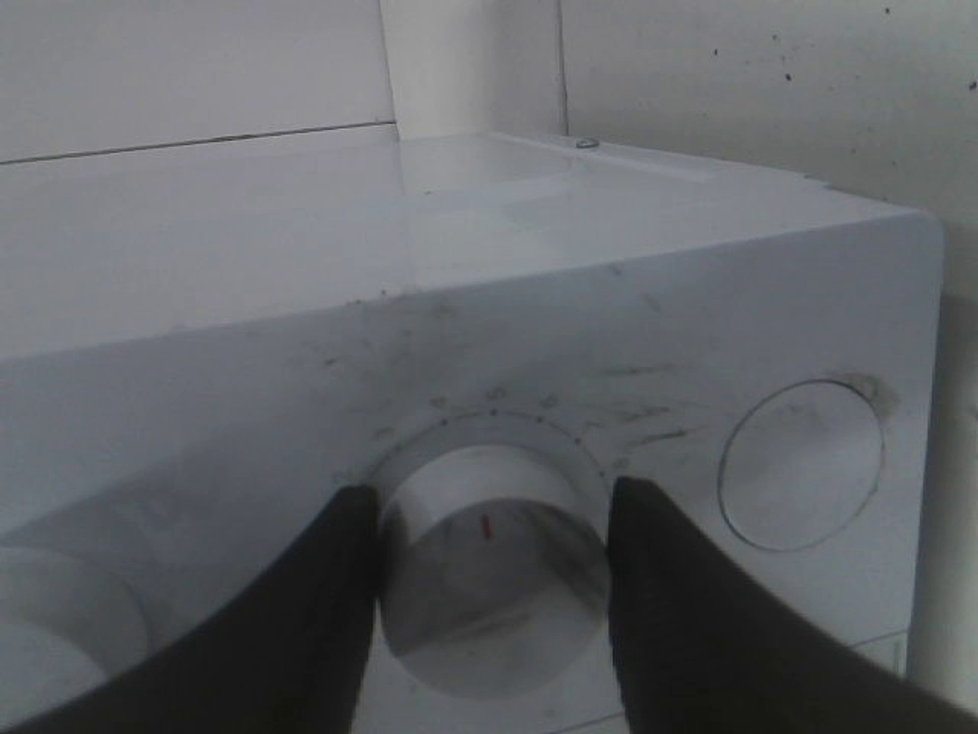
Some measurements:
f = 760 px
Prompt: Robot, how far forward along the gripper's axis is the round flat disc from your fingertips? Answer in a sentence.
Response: The gripper's remaining advance to be level with the round flat disc is 0.025m.

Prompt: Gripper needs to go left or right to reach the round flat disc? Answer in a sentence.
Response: With the gripper as reference, the round flat disc sits to the right.

